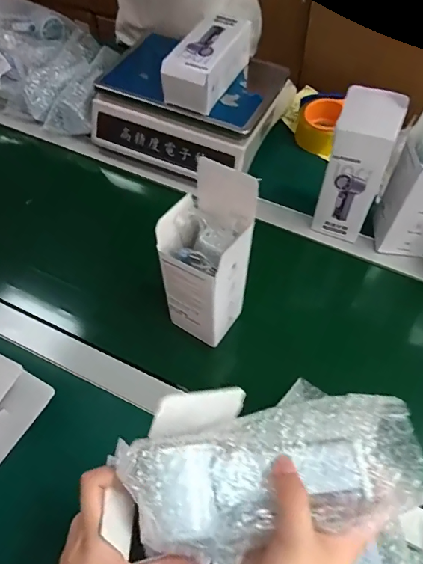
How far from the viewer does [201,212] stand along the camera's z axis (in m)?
0.504

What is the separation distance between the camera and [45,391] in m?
0.542

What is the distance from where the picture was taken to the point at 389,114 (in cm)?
51.1

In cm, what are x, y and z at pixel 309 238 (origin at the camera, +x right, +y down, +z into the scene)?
(15.9, -6.9, 72.0)

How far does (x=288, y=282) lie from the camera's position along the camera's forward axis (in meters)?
0.790

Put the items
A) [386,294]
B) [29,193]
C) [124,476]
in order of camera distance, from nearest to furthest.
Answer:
[124,476], [386,294], [29,193]

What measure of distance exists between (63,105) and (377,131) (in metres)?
0.533

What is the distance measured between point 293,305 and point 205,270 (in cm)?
34.5

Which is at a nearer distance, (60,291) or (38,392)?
(38,392)

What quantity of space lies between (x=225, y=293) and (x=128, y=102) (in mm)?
387

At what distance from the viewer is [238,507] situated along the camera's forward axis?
0.950 ft

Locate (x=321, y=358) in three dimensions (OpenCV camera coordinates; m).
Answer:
(0.202, 0.141, 0.819)

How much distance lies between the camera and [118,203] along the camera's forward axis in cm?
100.6

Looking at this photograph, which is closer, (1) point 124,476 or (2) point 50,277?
(1) point 124,476

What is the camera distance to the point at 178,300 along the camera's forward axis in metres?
0.558

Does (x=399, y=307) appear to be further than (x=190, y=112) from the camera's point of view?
Yes

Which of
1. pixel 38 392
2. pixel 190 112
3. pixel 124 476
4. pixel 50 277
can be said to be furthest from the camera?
pixel 50 277

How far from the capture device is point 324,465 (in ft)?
0.964

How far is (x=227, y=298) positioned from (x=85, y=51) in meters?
0.589

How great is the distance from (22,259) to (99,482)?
0.753m

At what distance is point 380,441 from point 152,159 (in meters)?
0.599

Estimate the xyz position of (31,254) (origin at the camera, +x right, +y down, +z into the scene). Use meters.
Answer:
(-0.393, -0.059, 0.970)

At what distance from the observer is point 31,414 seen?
1.743 ft
